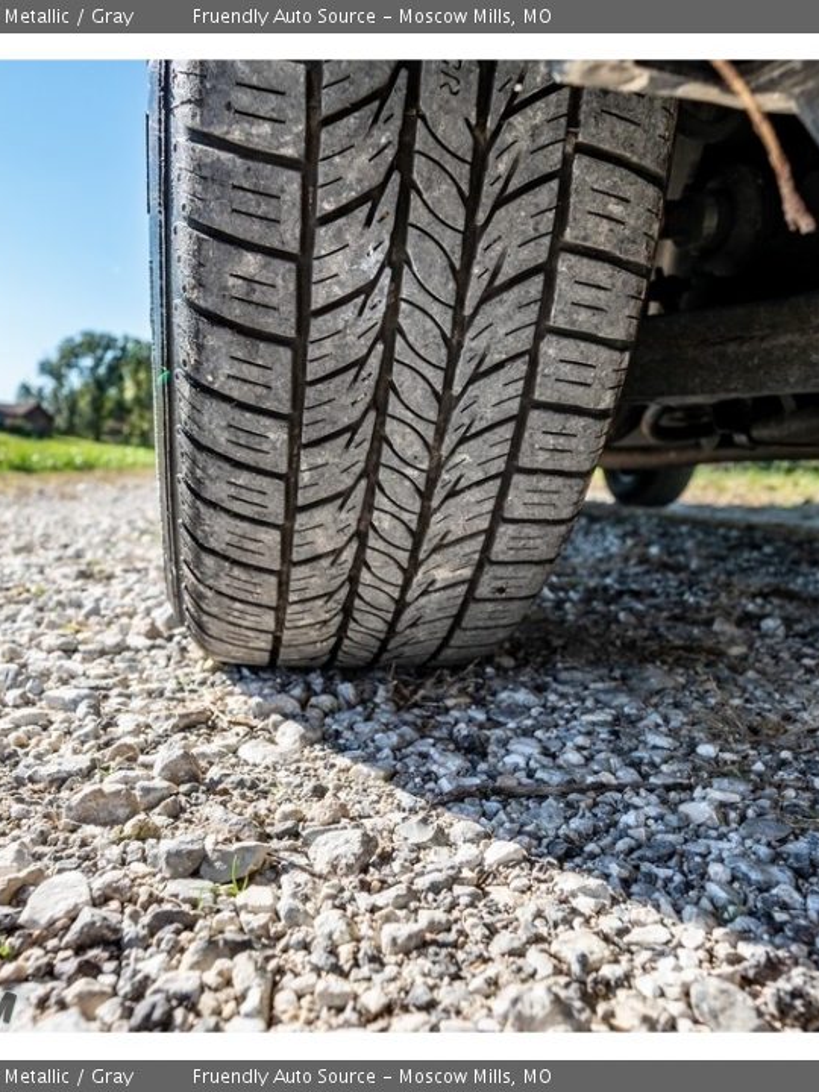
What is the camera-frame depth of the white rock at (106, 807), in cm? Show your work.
Opposite edges: (63, 807), (140, 807)
Real size parallel to the image plane ≈ 2.6 cm
Apparent size = 140 - 63 = 77 px
Focal length ≈ 840 px
Distance from the camera = focal length · real size / apparent size = 840 · 2.6 / 77 = 28.4 cm
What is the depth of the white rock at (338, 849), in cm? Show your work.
Opposite edges: (307, 850), (376, 850)
Real size parallel to the image plane ≈ 2.2 cm
Apparent size = 376 - 307 = 69 px
Distance from the camera = focal length · real size / apparent size = 840 · 2.2 / 69 = 26.8 cm
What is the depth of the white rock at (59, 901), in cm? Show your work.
Opposite edges: (19, 919), (89, 883)
Real size parallel to the image plane ≈ 2.3 cm
Apparent size = √((89 - 19)² + (919 - 883)²) = 79 px
Distance from the camera = focal length · real size / apparent size = 840 · 2.3 / 79 = 24.5 cm
